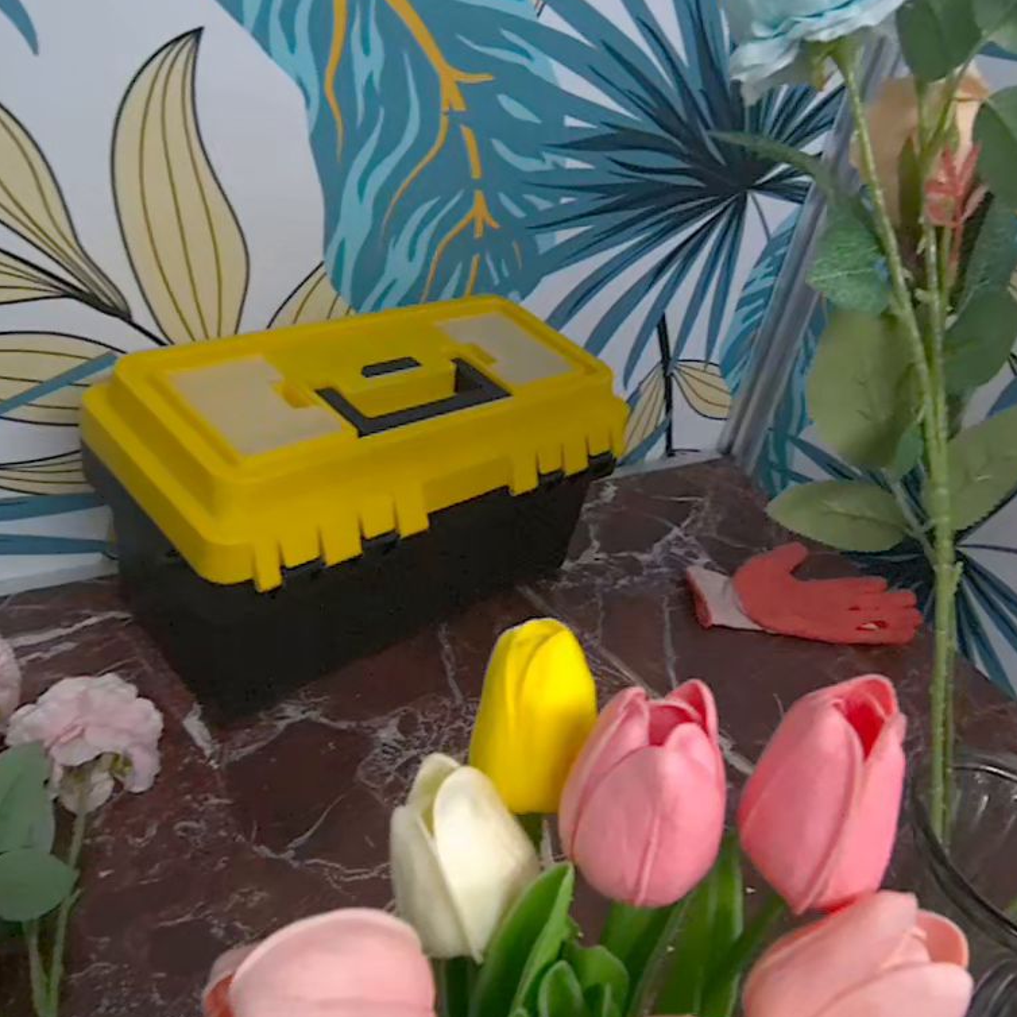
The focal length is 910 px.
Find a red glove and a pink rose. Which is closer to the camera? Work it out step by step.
Red glove: at (819, 608), depth ≈ 82.7 cm
Pink rose: at (91, 720), depth ≈ 51.1 cm
Comparison: 51.1 < 82.7
Closer to the camera: pink rose
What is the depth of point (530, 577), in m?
0.768
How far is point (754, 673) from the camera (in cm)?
75.2
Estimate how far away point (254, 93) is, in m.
0.586
